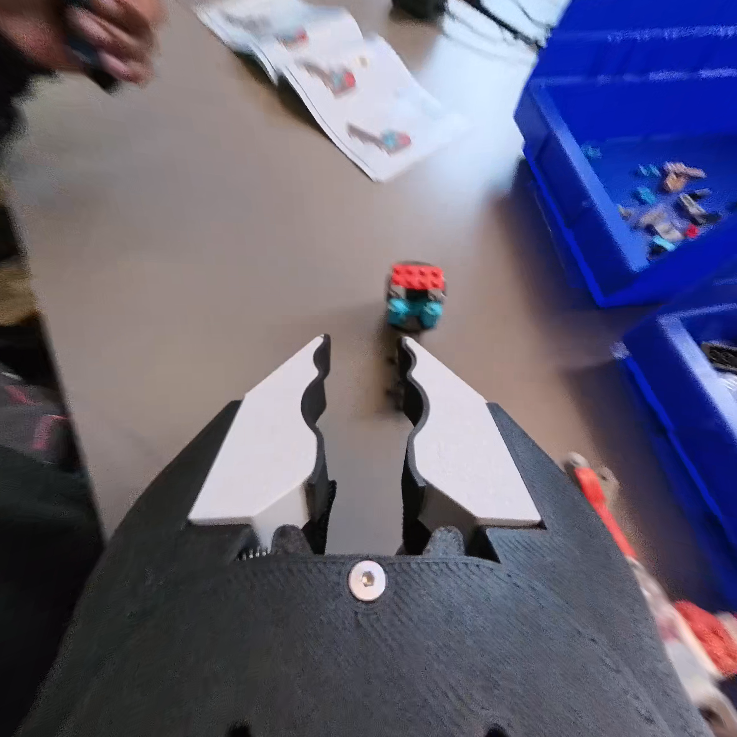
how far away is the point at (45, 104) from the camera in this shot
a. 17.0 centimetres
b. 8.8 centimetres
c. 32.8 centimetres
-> c
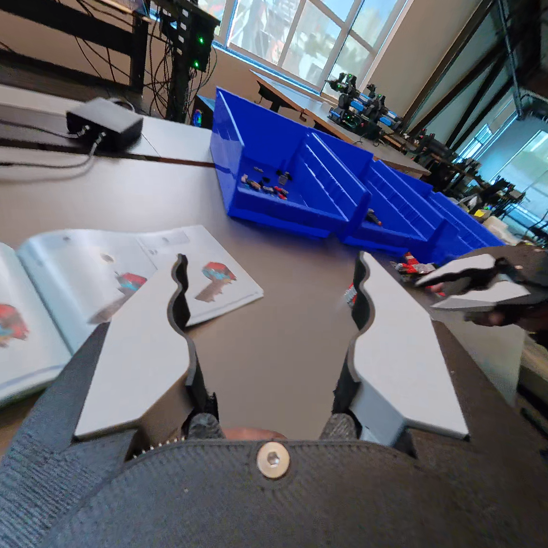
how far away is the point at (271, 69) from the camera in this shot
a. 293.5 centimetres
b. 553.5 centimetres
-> a
